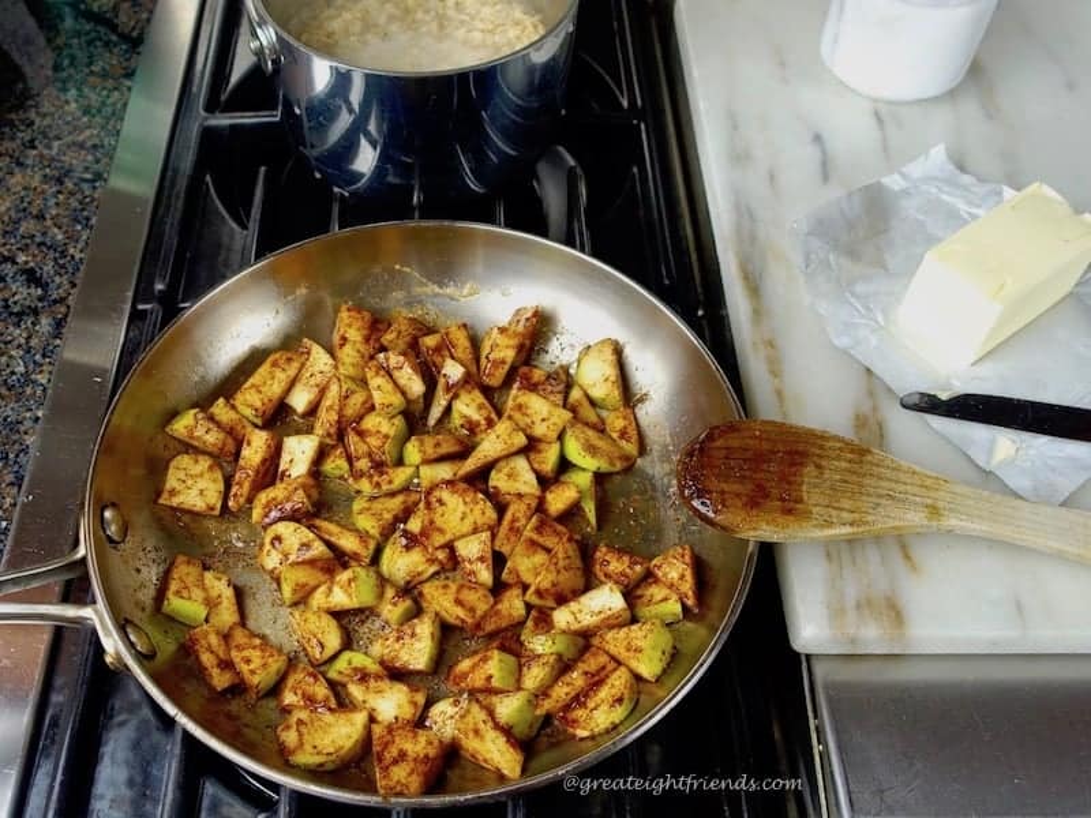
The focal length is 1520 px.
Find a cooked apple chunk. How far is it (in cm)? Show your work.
Position in the image: (322, 738)
Edges: (277, 740), (367, 735)
Size in the image = √((367 − 277)² + (740 − 735)²) = 90 px
Actual size ≈ 4.2 cm
Distance = focal length × actual size / size in the image = 1520 × 4.2 / 90 = 70.9 cm
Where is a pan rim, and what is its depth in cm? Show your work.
Position in the image: (430, 798)
Edges: (92, 569), (757, 558)
Size in the image = √((757 − 92)² + (569 − 558)²) = 665 px
Actual size ≈ 29.4 cm
Distance = focal length × actual size / size in the image = 1520 × 29.4 / 665 = 67.2 cm
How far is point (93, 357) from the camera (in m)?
0.833
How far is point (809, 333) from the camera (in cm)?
84.8
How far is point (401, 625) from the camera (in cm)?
76.6
